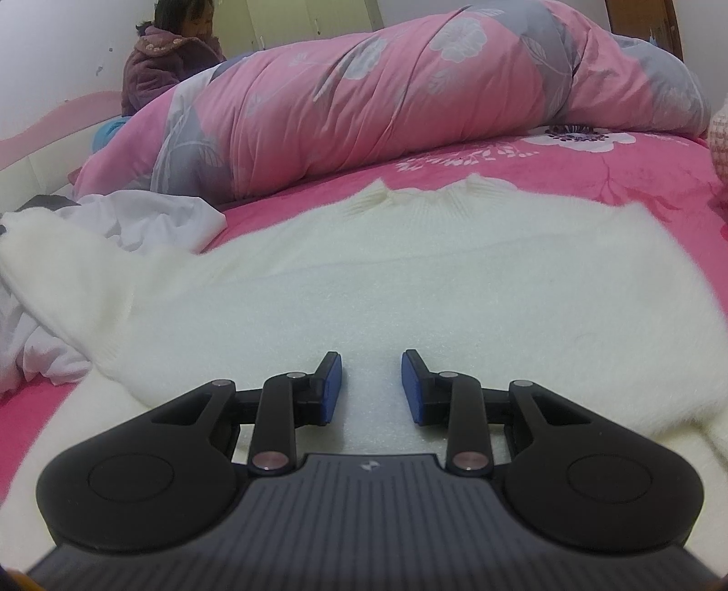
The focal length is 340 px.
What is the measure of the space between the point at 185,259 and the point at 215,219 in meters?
0.104

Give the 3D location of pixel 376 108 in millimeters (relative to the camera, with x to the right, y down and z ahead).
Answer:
(7, -256, 447)

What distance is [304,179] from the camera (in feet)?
1.730

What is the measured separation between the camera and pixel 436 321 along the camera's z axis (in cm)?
17.9

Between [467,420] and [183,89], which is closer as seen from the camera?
[467,420]

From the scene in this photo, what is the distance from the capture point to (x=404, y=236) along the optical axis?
27.5cm

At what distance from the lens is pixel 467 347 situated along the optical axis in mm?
159

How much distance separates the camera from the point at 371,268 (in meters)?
0.228

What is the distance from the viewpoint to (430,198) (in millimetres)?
319

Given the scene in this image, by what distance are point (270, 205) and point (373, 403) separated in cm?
41.2

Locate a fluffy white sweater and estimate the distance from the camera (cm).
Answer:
(410, 282), 21.0 cm

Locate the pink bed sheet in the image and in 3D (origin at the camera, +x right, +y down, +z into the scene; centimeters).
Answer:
(637, 164), at (36.5, -16.6, 33.8)

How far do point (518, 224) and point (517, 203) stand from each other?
40mm

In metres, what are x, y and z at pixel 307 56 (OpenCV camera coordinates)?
(-0.102, -0.371, 0.454)

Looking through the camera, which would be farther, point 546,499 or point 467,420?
point 467,420

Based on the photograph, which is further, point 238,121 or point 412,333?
point 238,121

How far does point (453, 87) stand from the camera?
1.408 feet

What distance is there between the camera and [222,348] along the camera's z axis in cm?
16.8

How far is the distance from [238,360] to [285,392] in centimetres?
8.6
